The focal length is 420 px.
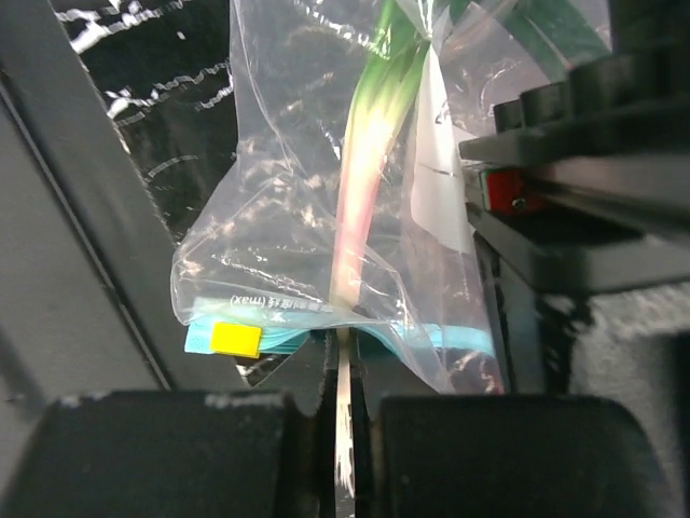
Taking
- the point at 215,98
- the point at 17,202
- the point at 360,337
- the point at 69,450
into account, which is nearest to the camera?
the point at 69,450

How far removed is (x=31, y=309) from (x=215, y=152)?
0.396ft

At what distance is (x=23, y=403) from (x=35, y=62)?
0.165 metres

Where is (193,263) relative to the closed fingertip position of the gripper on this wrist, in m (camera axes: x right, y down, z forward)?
(-0.084, -0.019, 0.083)

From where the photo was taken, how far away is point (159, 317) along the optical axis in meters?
0.229

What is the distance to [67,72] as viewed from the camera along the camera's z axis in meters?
0.208

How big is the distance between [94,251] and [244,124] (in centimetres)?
10.6

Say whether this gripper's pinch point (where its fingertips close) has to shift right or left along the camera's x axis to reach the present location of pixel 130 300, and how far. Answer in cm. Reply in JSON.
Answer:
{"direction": "left", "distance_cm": 11.4}

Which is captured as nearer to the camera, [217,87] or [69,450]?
[69,450]

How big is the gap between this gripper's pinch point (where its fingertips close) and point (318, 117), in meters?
0.143

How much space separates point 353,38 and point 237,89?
2.85 inches

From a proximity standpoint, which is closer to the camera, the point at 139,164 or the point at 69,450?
the point at 69,450

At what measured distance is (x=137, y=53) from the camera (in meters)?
0.220

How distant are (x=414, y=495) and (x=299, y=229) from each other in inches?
8.74

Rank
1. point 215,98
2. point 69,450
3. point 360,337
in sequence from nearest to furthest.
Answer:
point 69,450 → point 360,337 → point 215,98

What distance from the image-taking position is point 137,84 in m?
0.221

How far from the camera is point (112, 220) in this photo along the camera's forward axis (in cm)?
21.8

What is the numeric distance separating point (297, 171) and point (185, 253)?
0.079 m

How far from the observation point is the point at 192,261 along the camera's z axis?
0.233 m

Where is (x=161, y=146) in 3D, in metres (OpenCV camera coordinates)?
(-0.101, -0.063, 0.226)

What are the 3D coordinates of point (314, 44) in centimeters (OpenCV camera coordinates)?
(-2.0, -12.7, 24.3)

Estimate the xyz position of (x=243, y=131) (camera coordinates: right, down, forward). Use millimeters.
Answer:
(-62, -77, 245)

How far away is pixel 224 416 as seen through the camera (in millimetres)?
33

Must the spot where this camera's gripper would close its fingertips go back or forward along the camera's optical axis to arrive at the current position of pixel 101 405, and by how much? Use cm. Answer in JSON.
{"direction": "back", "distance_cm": 11.6}

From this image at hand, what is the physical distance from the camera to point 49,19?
0.204m

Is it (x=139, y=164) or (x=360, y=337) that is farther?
(x=139, y=164)

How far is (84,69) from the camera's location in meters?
0.211
